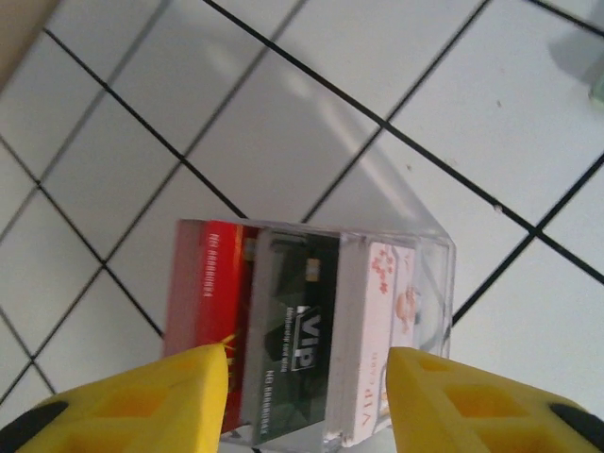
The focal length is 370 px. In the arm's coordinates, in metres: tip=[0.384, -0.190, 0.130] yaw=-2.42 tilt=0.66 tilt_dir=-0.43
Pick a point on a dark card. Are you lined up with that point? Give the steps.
Dark card: at (297, 330)
Spot straight below the gripper: (354, 329)
Offset right in the picture ≈ -0.027 m
Offset up in the picture ≈ -0.002 m
Picture right, in the arm's axes = (cos(yaw), sin(yaw)) = (cos(-2.42), sin(-2.42)) = (-0.751, -0.661)
Picture up, in the arm's axes = (-sin(yaw), cos(yaw)) = (0.661, -0.751)
Move = offset right × picture right + offset up × picture up = -0.027 × (-0.751, -0.661) + (-0.002) × (0.661, -0.751) = (0.019, 0.019) m
Target = tip + move = (0.384, -0.190) + (0.019, 0.019) = (0.403, -0.171) m
Distance to move = √(0.019² + 0.019²) = 0.027 m
Lined up (within 0.02 m)? 0.027 ≥ 0.02, so no
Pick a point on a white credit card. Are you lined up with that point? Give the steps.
White credit card: at (387, 322)
Spot straight below the gripper: (354, 329)
Offset right in the picture ≈ 0.013 m
Offset up in the picture ≈ 0.002 m
Picture right, in the arm's axes = (cos(yaw), sin(yaw)) = (cos(-2.42), sin(-2.42)) = (-0.751, -0.661)
Picture up, in the arm's axes = (-sin(yaw), cos(yaw)) = (0.661, -0.751)
Move = offset right × picture right + offset up × picture up = 0.013 × (-0.751, -0.661) + 0.002 × (0.661, -0.751) = (-0.008, -0.010) m
Target = tip + move = (0.384, -0.190) + (-0.008, -0.010) = (0.376, -0.200) m
Distance to move = √((-0.008)² + (-0.010)²) = 0.013 m
Lined up (within 0.02 m)? 0.013 < 0.02, so yes
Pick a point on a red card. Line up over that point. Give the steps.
Red card: at (203, 293)
Spot straight below the gripper: (354, 329)
Offset right in the picture ≈ -0.060 m
Offset up in the picture ≈ 0.015 m
Picture right, in the arm's axes = (cos(yaw), sin(yaw)) = (cos(-2.42), sin(-2.42)) = (-0.751, -0.661)
Picture up, in the arm's axes = (-sin(yaw), cos(yaw)) = (0.661, -0.751)
Move = offset right × picture right + offset up × picture up = -0.060 × (-0.751, -0.661) + 0.015 × (0.661, -0.751) = (0.055, 0.028) m
Target = tip + move = (0.384, -0.190) + (0.055, 0.028) = (0.439, -0.162) m
Distance to move = √(0.055² + 0.028²) = 0.062 m
Already lined up (within 0.02 m)? 0.062 ≥ 0.02, so no
